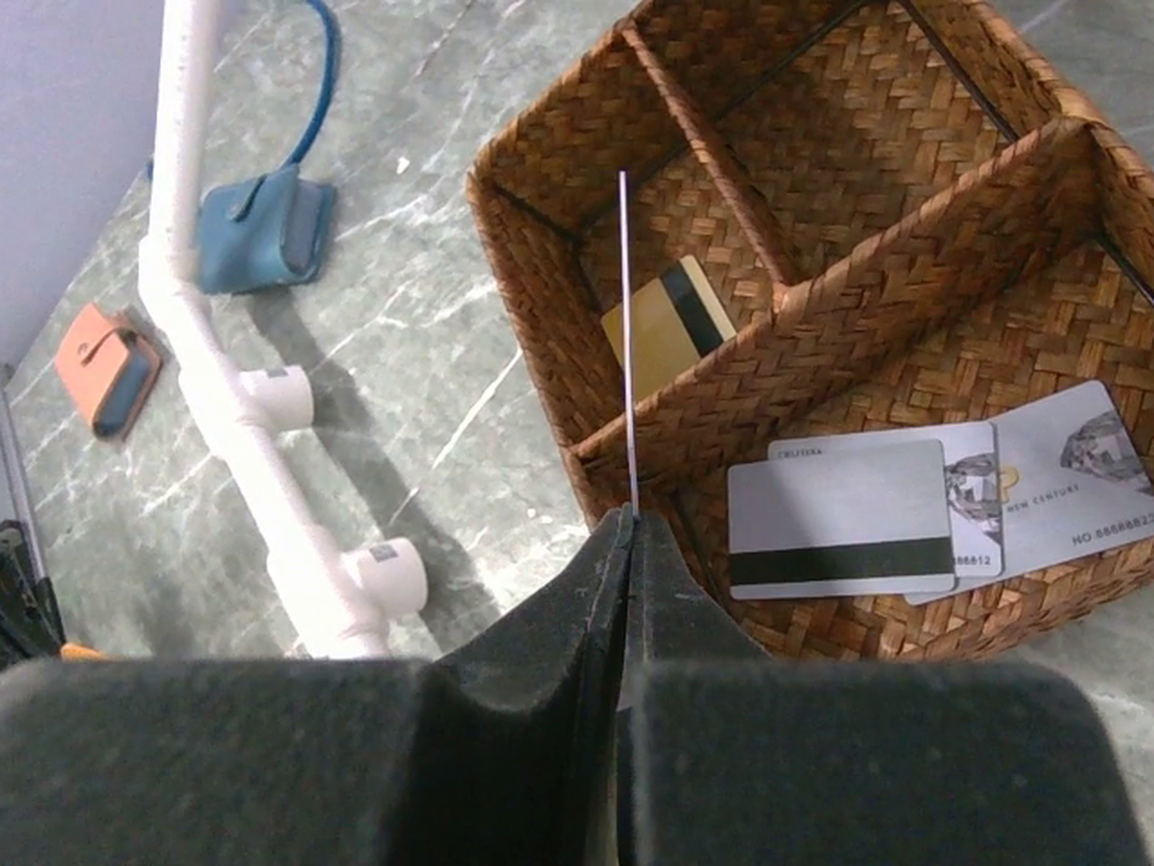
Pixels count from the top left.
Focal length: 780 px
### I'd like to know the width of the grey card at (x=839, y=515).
Something like 5.2 centimetres.

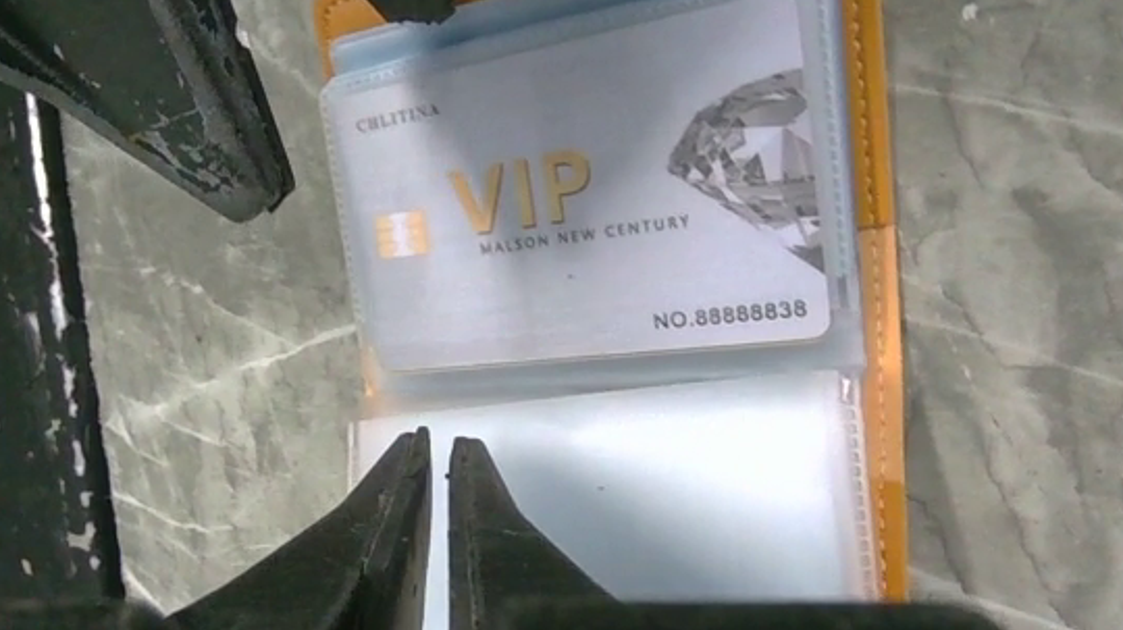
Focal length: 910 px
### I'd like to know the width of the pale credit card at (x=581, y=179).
Something like 5.4 centimetres.

